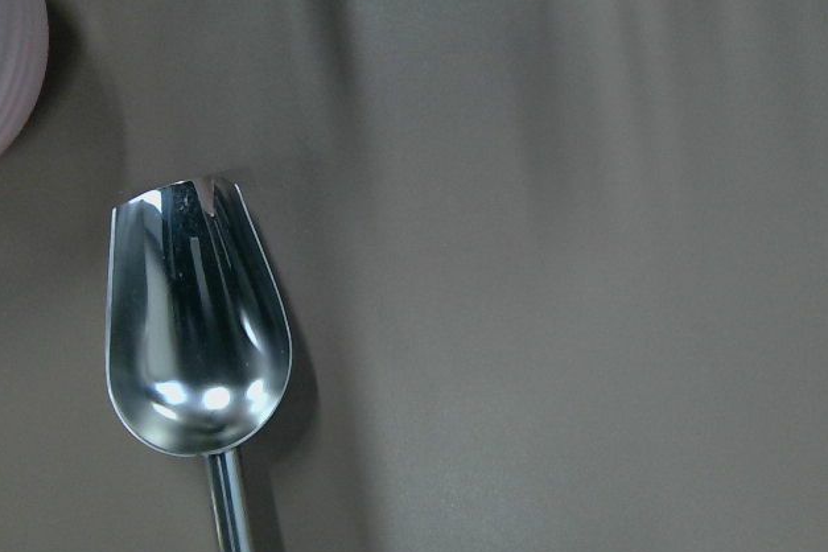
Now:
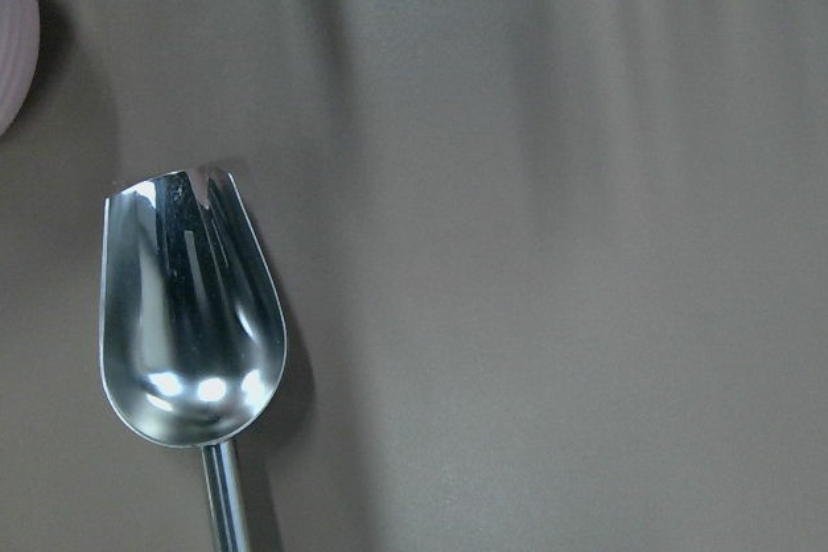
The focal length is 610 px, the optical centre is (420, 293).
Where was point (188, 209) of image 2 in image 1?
[194, 218]
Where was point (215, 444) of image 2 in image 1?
[220, 453]
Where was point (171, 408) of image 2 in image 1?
[175, 417]
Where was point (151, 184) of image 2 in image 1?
[158, 193]
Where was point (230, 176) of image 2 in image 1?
[236, 186]
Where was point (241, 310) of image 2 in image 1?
[245, 319]
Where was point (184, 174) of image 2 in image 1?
[190, 184]
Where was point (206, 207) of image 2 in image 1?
[212, 216]
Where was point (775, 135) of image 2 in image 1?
[775, 148]
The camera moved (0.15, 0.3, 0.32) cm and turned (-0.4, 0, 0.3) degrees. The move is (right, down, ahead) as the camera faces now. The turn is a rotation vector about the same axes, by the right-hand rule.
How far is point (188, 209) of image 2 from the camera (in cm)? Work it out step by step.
Match in image 1: (194, 218)
Lens distortion: small
Corrected for the turn = (194, 218) rotated by (0.4, 0, -0.3) degrees = (193, 215)
Disparity in y = 215 - 209 = 6 px, too small to triangulate
Depth by eye ≈ 32.7 cm
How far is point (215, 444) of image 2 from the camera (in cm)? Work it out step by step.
Match in image 1: (220, 453)
Lens distortion: small
Corrected for the turn = (220, 453) rotated by (0.4, 0, -0.3) degrees = (221, 449)
Disparity in x = 221 - 215 = 6 px, too small to triangulate
Depth by eye ≈ 30.6 cm
